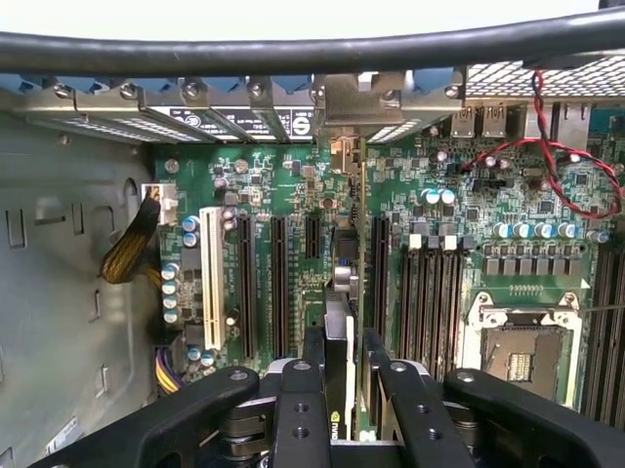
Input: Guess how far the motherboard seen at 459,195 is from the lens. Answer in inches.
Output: Around 9.2 inches.
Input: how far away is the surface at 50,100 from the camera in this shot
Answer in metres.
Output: Roughly 0.118 metres from the viewpoint.
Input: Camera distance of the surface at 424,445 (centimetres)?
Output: Roughly 7.3 centimetres.
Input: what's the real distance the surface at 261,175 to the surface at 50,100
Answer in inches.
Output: Somewhere around 4.9 inches.
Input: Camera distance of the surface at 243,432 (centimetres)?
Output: The depth is 9.7 centimetres.
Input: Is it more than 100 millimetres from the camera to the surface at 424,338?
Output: yes
